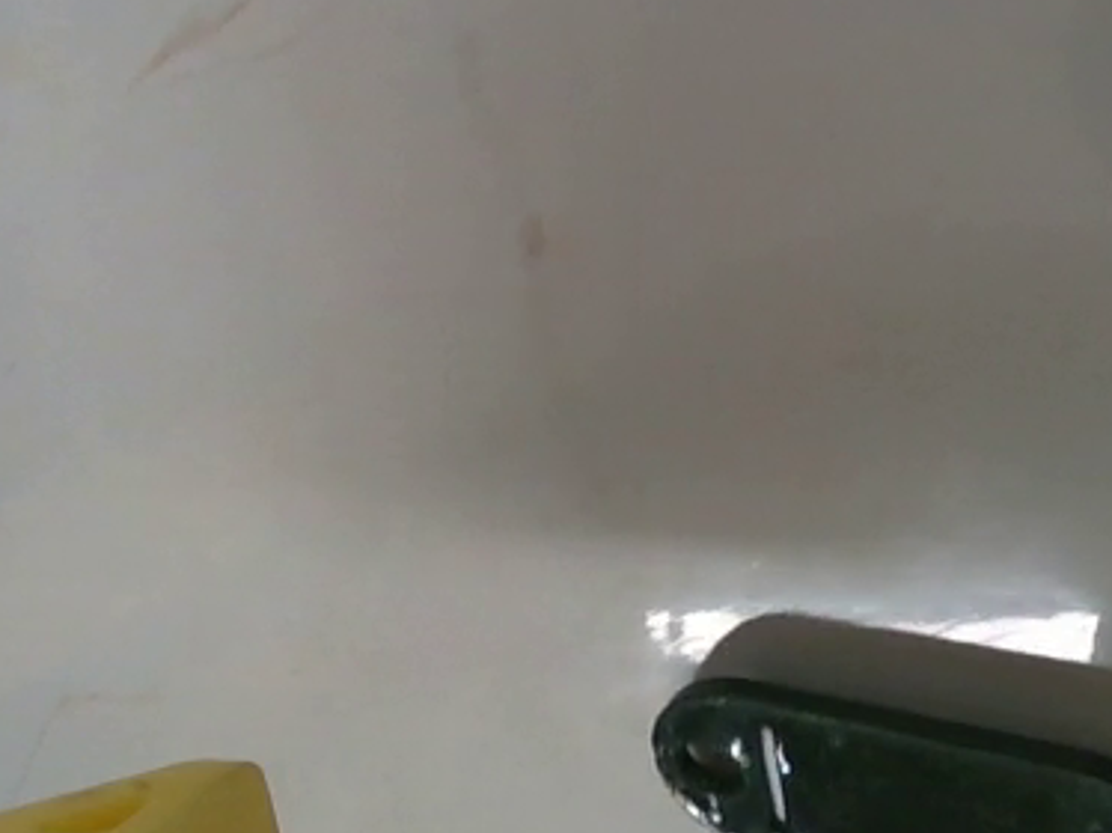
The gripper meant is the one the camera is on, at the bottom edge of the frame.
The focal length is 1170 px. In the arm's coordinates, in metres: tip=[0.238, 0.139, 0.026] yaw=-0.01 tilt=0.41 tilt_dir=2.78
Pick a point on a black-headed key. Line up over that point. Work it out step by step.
Black-headed key: pixel (935, 777)
Where the gripper would land: (795, 751)
Error right in the image ~ 0.012 m
Error up in the image ~ 0.000 m
Image right, in the arm's axes = (cos(yaw), sin(yaw)) = (cos(-0.01), sin(-0.01)) = (1.000, -0.010)
Image up, in the arm's axes = (-sin(yaw), cos(yaw)) = (0.010, 1.000)
Move = error right * image right + error up * image up = 0.012 * (1.000, -0.010) + 0.000 * (0.010, 1.000) = (0.012, 0.000) m
Target = tip + move = (0.238, 0.139) + (0.012, 0.000) = (0.250, 0.139) m
Length of the move = sqrt(0.012**2 + 0.000**2) = 0.012 m
Lined up already (within 0.02 m)? 0.012 < 0.02, so yes
